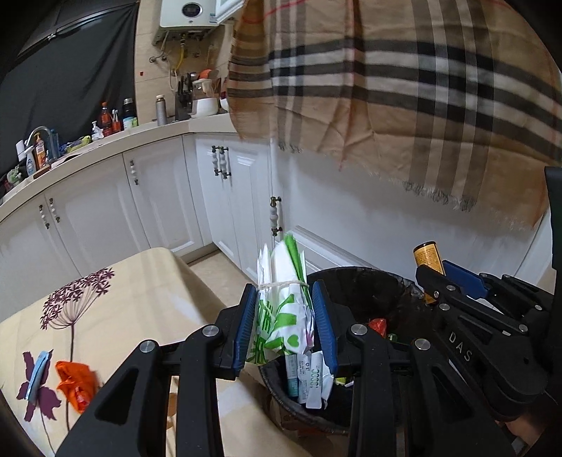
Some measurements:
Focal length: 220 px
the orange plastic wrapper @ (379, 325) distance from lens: 13.1 in
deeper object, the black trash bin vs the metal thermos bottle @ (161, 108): The metal thermos bottle
